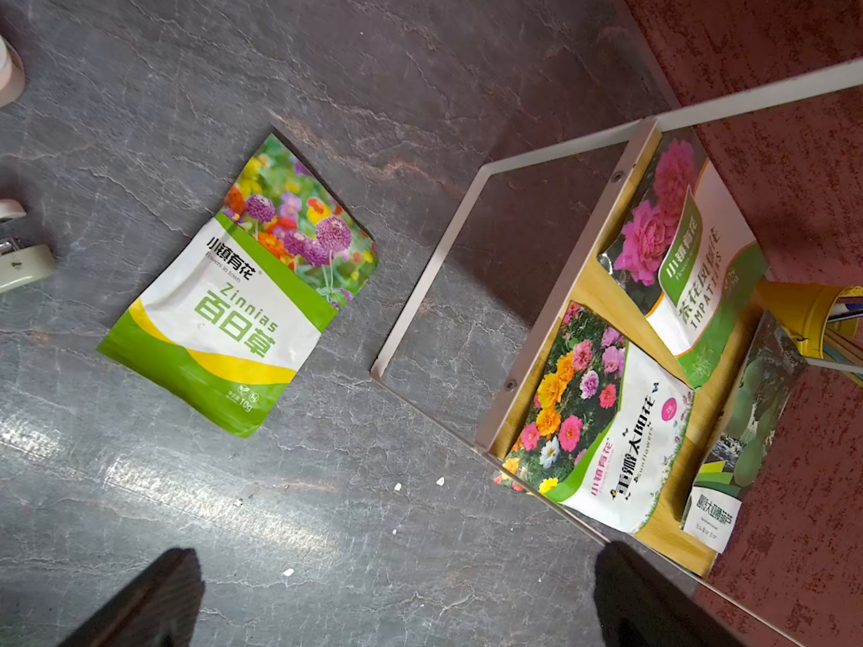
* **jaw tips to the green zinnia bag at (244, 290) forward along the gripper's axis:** 21.0 cm
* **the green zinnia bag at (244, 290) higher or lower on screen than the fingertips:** higher
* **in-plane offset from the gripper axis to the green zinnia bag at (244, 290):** 10.7 cm to the left / 2.0 cm down
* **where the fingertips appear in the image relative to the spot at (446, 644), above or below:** above
